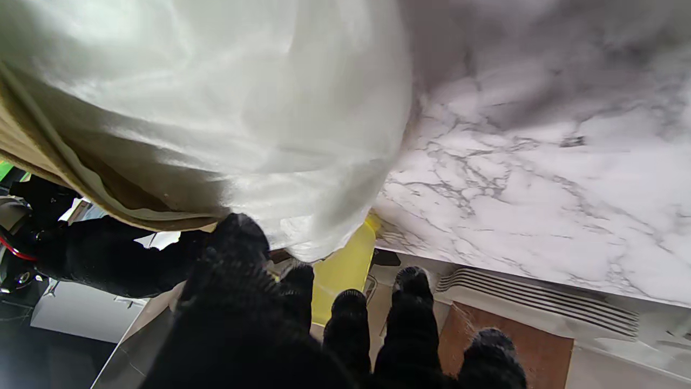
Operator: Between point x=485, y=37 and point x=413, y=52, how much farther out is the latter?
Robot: ~0.023 meters
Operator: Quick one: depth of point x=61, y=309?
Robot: ~4.131 meters
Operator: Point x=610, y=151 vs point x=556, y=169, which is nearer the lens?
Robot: point x=610, y=151
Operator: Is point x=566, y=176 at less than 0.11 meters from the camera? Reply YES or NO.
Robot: NO
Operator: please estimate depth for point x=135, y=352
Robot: ~0.842 meters
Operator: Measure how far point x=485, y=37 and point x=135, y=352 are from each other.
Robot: ~1.084 meters
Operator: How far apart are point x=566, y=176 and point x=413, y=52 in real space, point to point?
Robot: ~0.137 meters
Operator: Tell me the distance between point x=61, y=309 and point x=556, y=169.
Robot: ~5.871 meters
